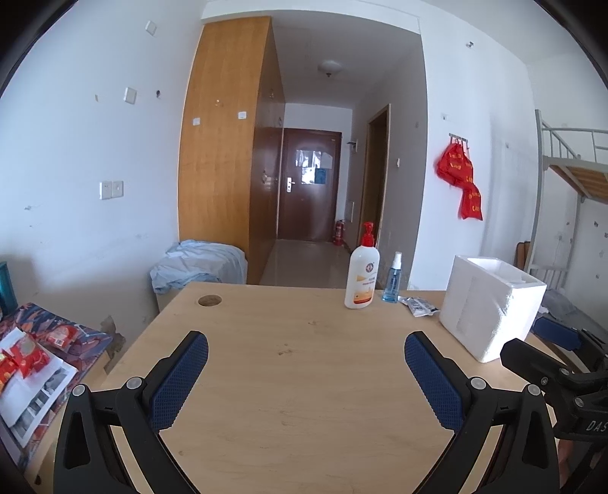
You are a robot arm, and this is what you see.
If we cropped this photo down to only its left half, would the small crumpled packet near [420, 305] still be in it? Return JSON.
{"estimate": "no"}

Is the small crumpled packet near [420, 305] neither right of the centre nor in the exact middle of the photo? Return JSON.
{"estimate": "no"}

